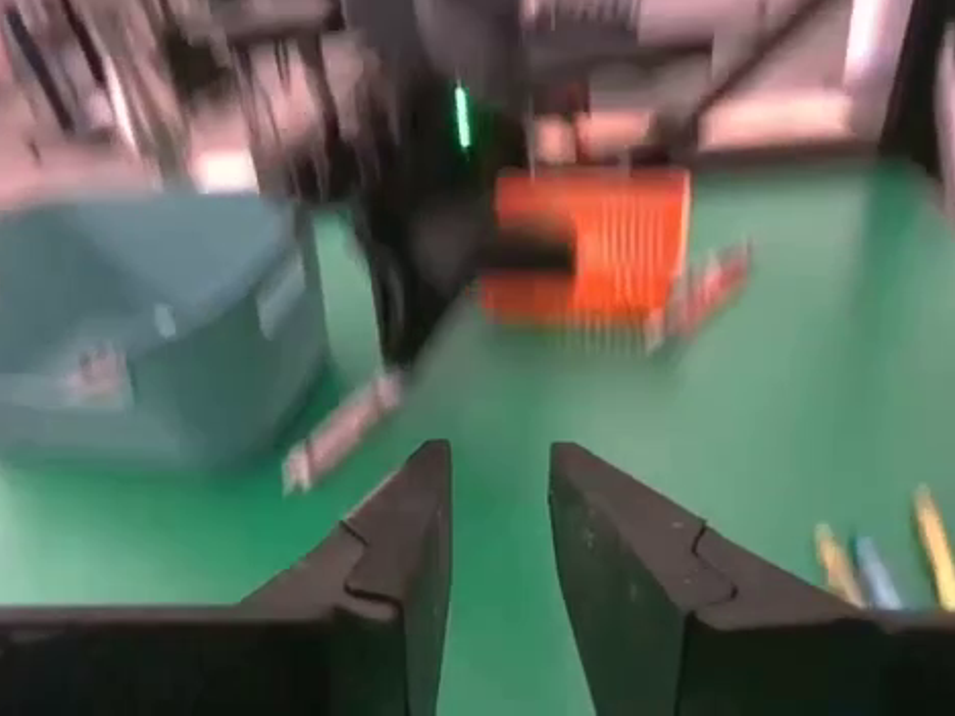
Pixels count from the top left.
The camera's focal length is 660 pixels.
Is the gripper to the left of the orange basket at (625, 209) in the image?
=> Yes
gripper to the yellow crayon at (951, 594) move?? left right up down fwd back
I need it in centimeters. A rough figure will do.
=> 20 cm right, 13 cm down and 13 cm forward, relative to the hand.
How far back from the lens is the orange basket at (625, 209) (centimeters)? A rough figure will do.
=> The orange basket at (625, 209) sits about 50 cm away.
